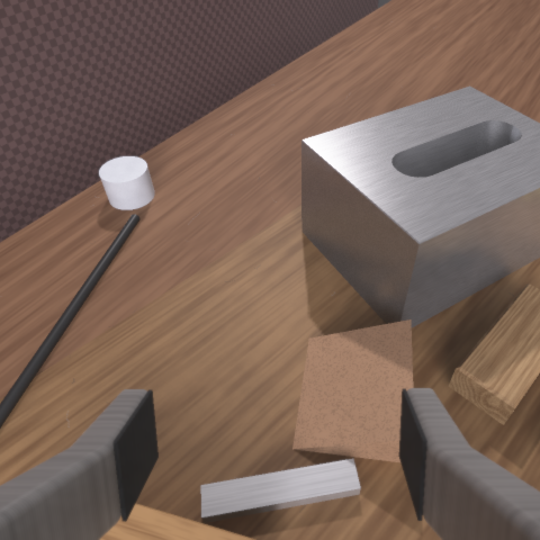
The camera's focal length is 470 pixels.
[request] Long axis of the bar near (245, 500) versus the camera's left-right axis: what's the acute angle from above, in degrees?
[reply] 7
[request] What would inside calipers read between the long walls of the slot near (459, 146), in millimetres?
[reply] 27
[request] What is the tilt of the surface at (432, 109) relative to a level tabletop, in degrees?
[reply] 0
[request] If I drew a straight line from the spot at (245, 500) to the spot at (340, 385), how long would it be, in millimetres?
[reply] 67
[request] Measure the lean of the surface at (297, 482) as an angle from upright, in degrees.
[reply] 90
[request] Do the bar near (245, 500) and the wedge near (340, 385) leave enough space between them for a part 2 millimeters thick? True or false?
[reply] True.
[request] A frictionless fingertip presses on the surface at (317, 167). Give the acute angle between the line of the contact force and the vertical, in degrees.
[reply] 90
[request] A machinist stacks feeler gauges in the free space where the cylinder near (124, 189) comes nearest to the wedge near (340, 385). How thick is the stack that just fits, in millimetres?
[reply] 168
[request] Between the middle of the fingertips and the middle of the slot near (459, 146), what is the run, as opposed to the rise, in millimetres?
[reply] 196
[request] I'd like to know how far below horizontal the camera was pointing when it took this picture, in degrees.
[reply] 46
